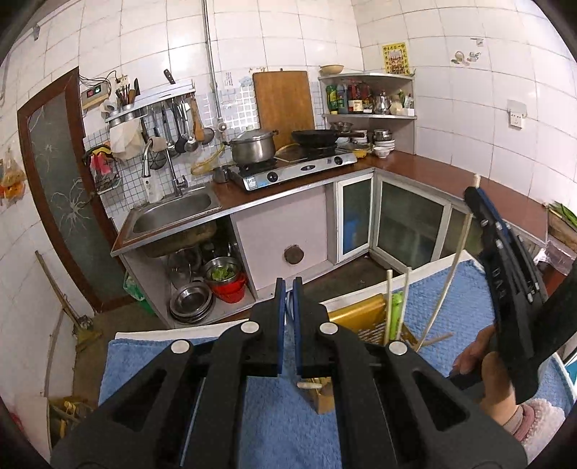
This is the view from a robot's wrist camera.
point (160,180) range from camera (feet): 4.1
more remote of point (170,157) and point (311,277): point (311,277)
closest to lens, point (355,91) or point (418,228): point (418,228)
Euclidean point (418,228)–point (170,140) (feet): 5.1
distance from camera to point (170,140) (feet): 3.7
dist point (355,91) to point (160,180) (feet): 4.9
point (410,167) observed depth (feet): 4.0
